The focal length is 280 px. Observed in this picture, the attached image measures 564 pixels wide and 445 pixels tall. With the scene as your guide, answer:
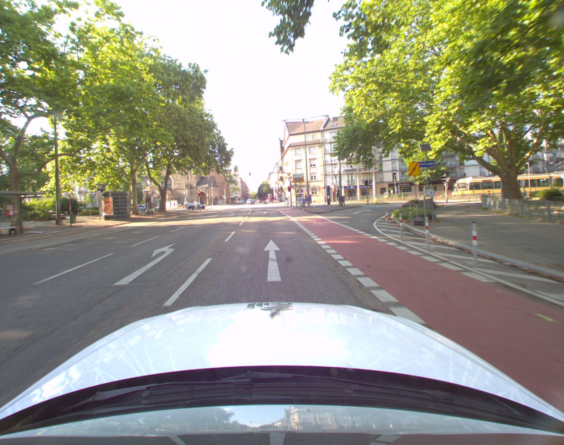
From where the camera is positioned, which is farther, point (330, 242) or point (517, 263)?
point (330, 242)

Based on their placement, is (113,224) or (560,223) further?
(113,224)

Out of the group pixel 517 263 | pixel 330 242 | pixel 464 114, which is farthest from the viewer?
pixel 330 242

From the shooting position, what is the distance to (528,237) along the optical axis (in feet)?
28.5

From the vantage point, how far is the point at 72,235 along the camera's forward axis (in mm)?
15777

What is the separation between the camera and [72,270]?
609 cm

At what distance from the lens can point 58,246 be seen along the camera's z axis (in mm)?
10407

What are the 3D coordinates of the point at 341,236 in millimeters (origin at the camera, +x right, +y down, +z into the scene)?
(2226, 479, 10705)

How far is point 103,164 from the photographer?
31582 mm

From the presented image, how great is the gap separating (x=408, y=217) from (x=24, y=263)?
1561 centimetres

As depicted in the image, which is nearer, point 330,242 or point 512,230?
point 330,242

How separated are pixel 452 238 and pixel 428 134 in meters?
16.2

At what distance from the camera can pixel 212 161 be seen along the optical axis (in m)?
42.2

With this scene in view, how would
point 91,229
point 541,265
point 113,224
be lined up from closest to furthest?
point 541,265, point 91,229, point 113,224

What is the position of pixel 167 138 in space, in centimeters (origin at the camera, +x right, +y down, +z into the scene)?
(-954, -691, 2205)

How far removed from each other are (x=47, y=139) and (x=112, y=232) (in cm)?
832

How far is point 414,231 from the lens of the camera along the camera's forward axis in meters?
11.4

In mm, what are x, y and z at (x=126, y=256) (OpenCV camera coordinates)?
(-4375, 920, 7639)

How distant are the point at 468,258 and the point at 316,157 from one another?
67.8 meters

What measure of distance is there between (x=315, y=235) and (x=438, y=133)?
14.4 m

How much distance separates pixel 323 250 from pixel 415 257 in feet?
7.39

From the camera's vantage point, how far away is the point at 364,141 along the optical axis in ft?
88.4

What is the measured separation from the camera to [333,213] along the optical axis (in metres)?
23.1
